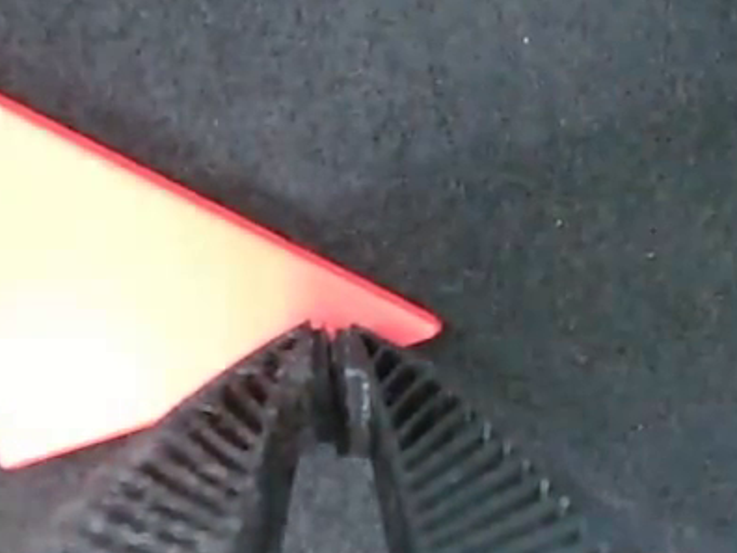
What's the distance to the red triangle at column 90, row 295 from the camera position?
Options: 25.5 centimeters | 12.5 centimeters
12.5 centimeters
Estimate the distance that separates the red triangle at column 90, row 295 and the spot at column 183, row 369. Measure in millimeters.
17 millimeters
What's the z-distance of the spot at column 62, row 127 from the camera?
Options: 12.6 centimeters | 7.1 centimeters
12.6 centimeters
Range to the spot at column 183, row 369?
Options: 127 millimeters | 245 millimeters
127 millimeters
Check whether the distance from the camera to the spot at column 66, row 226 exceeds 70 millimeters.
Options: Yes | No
Yes
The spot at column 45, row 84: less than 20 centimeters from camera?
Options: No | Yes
Yes
